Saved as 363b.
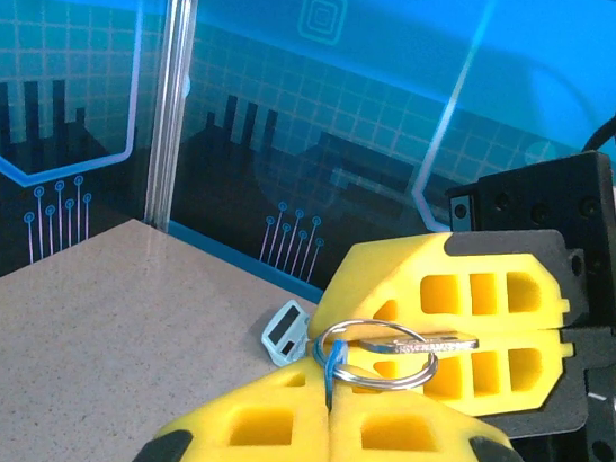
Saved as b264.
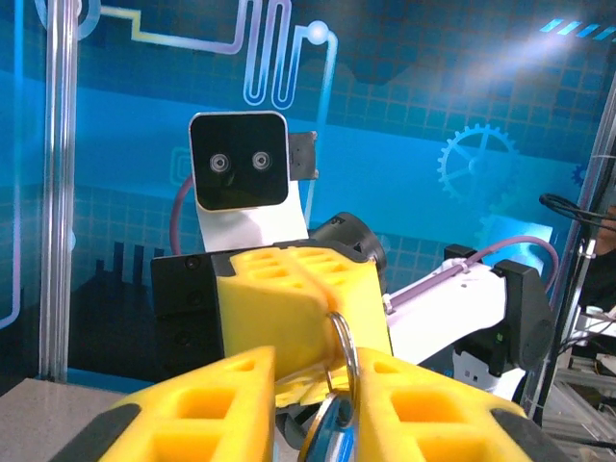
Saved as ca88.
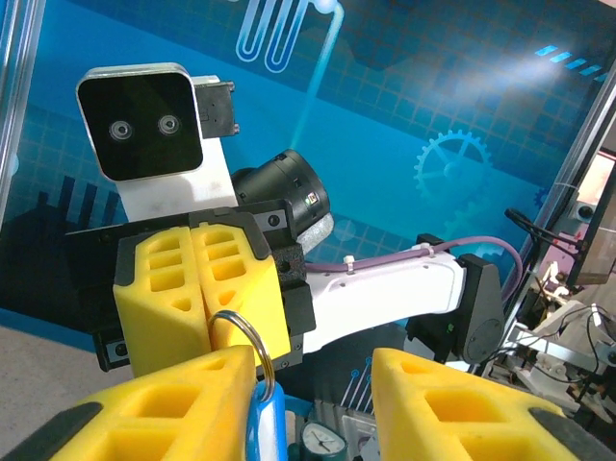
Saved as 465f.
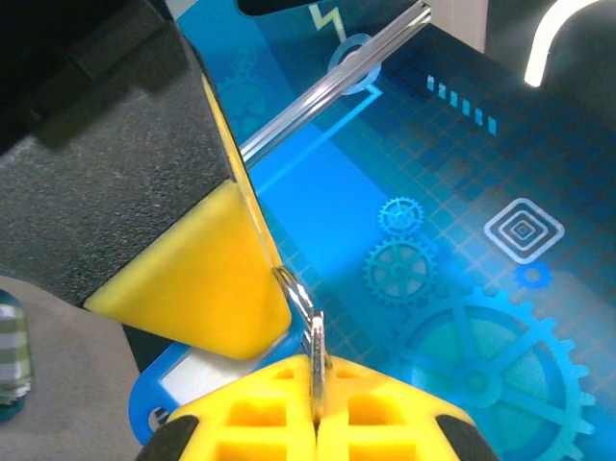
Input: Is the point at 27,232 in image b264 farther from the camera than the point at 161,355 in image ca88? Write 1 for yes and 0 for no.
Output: 1
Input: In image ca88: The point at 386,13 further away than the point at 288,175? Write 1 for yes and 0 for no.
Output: 1
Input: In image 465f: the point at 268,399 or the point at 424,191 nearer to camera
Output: The point at 268,399.
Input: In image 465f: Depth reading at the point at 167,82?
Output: 7.1cm.
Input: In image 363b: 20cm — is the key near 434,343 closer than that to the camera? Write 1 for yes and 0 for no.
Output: 1
